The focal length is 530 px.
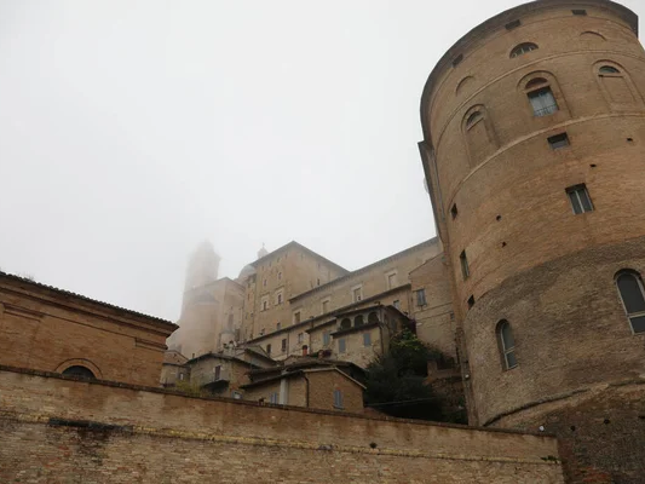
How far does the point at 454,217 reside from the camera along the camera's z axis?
1994 centimetres

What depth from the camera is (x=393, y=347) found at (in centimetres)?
2969

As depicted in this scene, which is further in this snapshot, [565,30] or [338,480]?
[565,30]

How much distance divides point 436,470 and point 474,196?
9955 mm

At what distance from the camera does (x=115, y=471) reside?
927 centimetres

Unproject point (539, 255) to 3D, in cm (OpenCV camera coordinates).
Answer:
(629, 41, 1536)

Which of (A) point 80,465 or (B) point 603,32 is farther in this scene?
(B) point 603,32

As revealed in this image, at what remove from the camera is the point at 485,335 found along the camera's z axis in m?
16.1

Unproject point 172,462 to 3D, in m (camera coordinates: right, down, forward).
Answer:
(-2.78, 4.09, 9.71)

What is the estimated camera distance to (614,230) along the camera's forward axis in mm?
14573

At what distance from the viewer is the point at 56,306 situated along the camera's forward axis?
631 inches

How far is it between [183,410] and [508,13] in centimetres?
1851

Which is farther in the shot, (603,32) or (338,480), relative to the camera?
(603,32)

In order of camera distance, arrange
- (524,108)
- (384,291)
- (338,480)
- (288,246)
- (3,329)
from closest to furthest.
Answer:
(338,480)
(3,329)
(524,108)
(384,291)
(288,246)

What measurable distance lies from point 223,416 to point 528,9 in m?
18.5

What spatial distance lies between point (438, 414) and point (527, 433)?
33.8ft

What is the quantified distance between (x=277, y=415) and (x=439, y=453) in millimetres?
3856

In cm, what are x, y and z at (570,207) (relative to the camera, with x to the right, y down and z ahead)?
(731, -101, 1560)

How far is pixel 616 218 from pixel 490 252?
3.68 metres

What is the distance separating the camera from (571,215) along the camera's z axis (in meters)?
15.4

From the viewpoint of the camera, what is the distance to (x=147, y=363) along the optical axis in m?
17.3

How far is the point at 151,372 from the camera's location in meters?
17.4

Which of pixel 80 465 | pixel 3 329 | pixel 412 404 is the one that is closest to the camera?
pixel 80 465
